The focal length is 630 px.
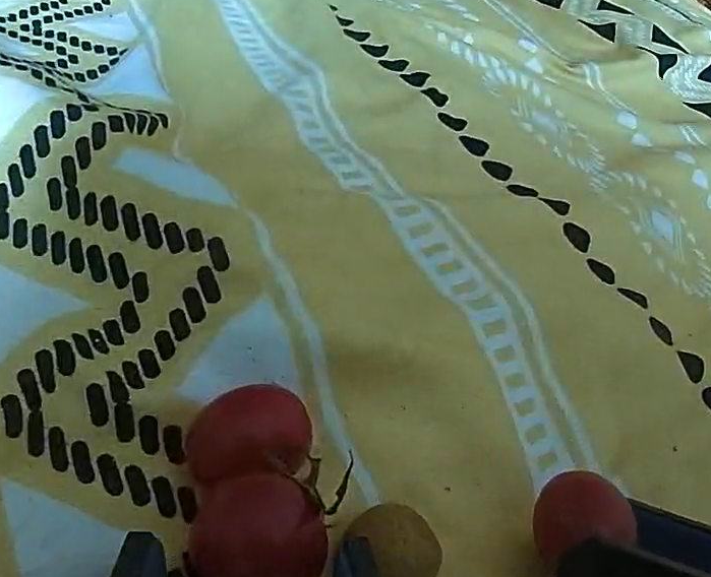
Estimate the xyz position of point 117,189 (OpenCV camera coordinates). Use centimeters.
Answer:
(-6.6, -3.0, 16.7)

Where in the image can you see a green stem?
(333, 496)

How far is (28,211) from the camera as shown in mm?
163

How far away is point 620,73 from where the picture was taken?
46.8 centimetres

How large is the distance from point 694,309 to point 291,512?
237 mm

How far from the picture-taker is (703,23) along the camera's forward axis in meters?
0.572

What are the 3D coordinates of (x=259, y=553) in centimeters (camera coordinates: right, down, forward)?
(-1.7, 5.0, 10.9)

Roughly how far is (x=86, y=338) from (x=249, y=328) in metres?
0.042

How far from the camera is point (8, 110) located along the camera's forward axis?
168 mm

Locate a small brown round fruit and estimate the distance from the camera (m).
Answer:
(400,548), 0.126 m

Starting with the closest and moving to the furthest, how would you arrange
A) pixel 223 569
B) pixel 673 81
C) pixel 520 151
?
pixel 223 569
pixel 520 151
pixel 673 81

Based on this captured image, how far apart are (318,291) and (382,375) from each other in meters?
0.029

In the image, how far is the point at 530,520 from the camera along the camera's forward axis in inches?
6.23

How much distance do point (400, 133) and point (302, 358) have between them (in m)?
0.155

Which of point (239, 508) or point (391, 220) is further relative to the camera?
point (391, 220)

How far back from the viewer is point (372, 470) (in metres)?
0.149

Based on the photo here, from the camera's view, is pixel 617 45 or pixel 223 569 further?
pixel 617 45

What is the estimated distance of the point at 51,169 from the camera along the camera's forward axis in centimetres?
16.6

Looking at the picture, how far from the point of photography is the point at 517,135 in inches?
12.94
